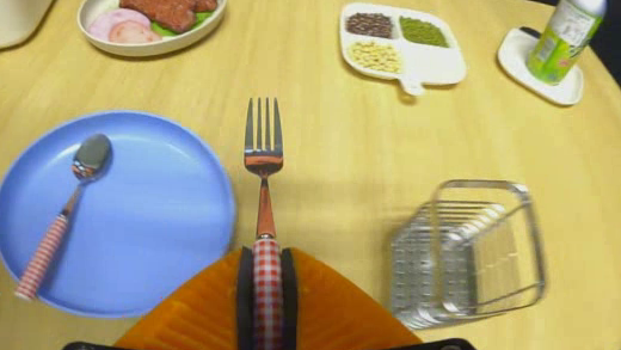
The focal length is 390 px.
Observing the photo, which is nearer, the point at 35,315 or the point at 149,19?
the point at 35,315

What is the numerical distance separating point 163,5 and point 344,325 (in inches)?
19.29

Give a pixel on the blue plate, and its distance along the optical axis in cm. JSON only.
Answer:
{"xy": [163, 210], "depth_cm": 30.3}

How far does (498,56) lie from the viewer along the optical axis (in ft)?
1.546

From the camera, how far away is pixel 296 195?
1.094 ft

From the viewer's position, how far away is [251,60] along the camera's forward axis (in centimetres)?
43.2

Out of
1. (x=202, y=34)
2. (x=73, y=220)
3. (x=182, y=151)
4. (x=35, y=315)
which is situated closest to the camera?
(x=35, y=315)

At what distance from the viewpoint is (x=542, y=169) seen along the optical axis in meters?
0.376

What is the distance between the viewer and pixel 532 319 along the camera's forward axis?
27.5cm

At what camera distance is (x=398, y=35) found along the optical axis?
461 millimetres

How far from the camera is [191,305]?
0.107 m

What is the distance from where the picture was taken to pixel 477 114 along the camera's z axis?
41.7 centimetres

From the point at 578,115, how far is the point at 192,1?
0.549m

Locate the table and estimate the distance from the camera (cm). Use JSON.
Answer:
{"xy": [330, 151], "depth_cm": 36.6}

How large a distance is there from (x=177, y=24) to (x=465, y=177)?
1.276ft

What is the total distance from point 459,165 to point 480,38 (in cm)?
27.9

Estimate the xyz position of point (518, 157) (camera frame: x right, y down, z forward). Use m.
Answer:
(0.226, -0.011, 0.384)

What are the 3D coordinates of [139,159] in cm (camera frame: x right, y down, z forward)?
(-15.1, -1.1, 32.6)

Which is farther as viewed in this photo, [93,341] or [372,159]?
[372,159]
